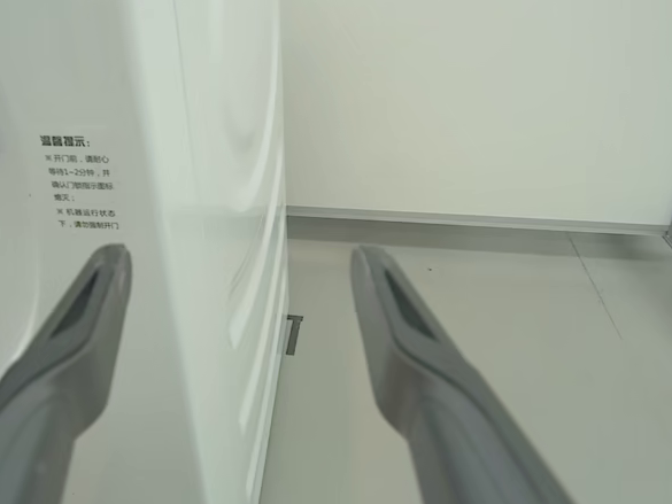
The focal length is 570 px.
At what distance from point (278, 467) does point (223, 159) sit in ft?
1.36

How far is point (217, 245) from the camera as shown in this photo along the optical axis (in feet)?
1.12

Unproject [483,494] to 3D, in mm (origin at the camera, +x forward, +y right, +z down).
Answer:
(71, 17, 29)

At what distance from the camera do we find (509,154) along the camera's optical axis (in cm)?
90.9

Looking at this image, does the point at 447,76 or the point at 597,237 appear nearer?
the point at 447,76

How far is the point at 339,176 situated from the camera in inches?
36.59

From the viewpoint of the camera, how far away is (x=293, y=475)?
63.2 centimetres

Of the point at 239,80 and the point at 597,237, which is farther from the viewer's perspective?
the point at 597,237

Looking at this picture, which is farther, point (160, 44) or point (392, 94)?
point (392, 94)

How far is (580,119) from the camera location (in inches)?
34.71

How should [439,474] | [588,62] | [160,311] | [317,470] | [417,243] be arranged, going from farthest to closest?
1. [417,243]
2. [588,62]
3. [317,470]
4. [160,311]
5. [439,474]

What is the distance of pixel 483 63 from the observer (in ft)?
2.75

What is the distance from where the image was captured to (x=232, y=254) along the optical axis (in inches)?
15.61

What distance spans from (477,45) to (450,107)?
0.09 m

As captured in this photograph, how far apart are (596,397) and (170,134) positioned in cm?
69.2

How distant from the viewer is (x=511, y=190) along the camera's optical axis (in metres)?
0.94

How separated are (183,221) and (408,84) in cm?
65.2

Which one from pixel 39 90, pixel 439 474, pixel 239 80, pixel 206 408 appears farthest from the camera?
pixel 239 80

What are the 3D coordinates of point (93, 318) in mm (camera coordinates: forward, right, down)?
(83, -38, 10)

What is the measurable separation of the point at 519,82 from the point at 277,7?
41.6 cm

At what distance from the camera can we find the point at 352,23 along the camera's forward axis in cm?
80.4

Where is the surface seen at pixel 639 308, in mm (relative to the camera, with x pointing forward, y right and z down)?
(927, 435, 82)

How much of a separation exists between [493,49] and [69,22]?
0.73 m
